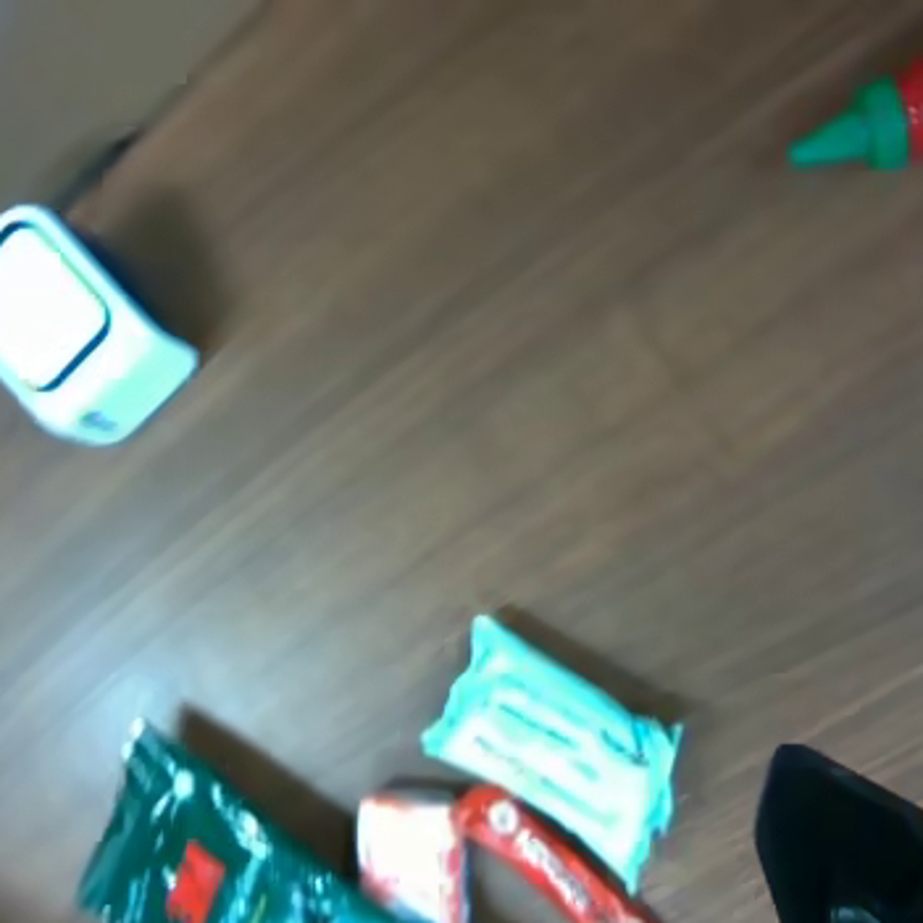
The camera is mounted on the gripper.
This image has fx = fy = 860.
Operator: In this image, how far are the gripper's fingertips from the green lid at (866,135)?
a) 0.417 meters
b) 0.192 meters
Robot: a) 0.417 meters
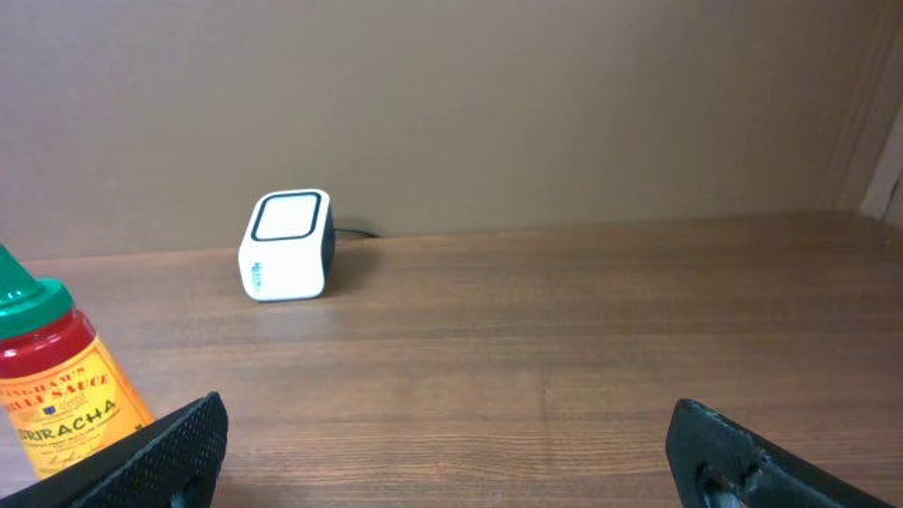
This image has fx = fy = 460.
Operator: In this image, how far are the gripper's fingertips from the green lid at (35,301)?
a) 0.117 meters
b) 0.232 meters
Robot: b) 0.232 meters
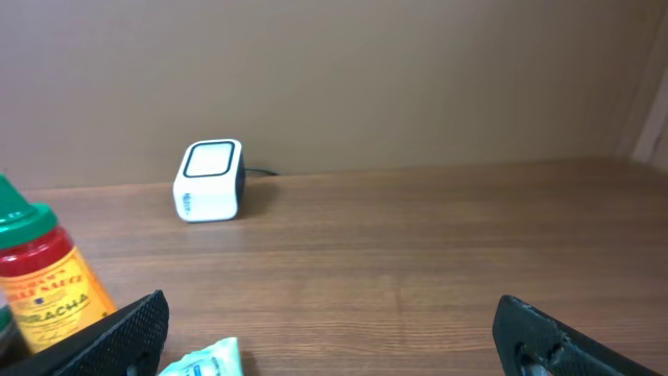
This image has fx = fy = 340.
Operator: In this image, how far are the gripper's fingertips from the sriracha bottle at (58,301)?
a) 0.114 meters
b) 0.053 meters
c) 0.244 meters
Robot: c) 0.244 meters
